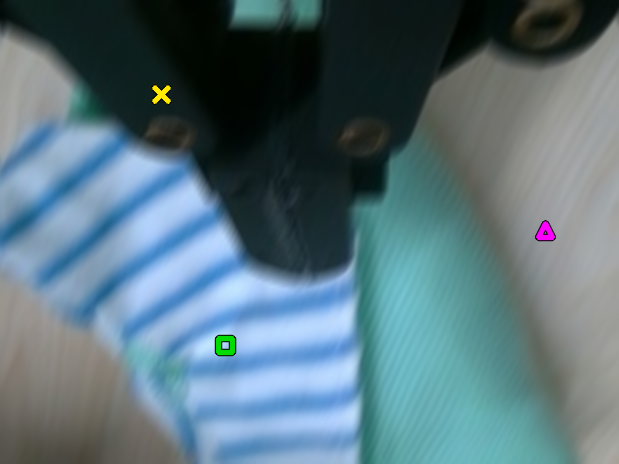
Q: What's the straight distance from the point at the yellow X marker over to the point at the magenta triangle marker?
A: 12.3 cm
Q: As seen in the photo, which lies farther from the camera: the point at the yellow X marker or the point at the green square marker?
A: the point at the green square marker
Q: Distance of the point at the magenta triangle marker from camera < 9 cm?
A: no
